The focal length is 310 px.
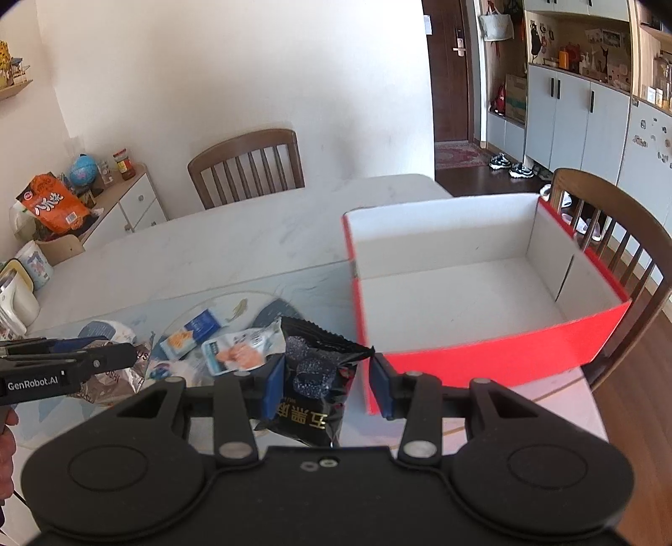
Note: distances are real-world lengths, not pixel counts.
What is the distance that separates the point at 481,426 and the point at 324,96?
131.1 centimetres

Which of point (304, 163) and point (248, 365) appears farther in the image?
point (304, 163)

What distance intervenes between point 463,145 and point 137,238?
3092mm

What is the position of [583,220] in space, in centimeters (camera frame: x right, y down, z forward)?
(165.3, -43.0, 150.7)

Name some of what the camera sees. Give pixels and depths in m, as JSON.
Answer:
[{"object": "open red box", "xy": [482, 357], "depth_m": 0.227}, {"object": "black snack packet", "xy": [311, 373], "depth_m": 0.136}]

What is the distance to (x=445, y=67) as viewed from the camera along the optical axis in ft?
7.557

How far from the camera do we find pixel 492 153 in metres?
2.571

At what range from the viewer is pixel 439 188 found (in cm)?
61.4

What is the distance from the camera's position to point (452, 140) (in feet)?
9.368

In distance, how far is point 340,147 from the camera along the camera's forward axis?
4.128 feet

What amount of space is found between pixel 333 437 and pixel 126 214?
1.218 meters

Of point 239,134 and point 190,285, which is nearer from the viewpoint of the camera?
point 190,285

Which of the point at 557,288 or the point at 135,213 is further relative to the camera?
the point at 135,213

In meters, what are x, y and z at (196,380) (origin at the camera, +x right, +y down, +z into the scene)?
(-0.154, 0.110, 0.327)

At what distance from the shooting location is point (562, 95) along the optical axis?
54.09 inches

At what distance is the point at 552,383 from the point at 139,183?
1.457 m

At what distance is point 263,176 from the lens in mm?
1263

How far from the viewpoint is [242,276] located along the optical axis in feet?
1.629
